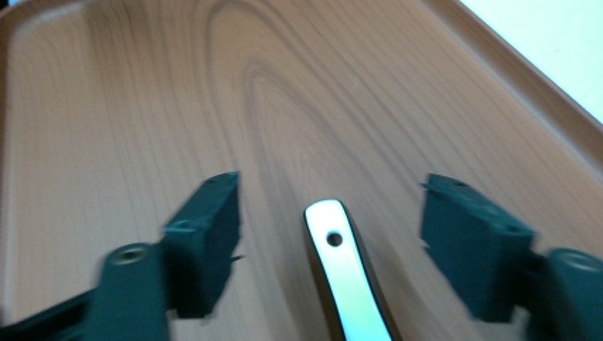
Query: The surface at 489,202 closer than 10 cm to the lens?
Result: Yes.
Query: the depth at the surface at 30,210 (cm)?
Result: Around 15.0 cm.
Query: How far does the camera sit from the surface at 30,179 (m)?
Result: Around 0.159 m.
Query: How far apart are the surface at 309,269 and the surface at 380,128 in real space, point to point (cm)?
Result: Around 7.6 cm.
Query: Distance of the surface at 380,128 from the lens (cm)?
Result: Around 15.3 cm.
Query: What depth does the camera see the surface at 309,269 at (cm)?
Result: Around 12.5 cm.
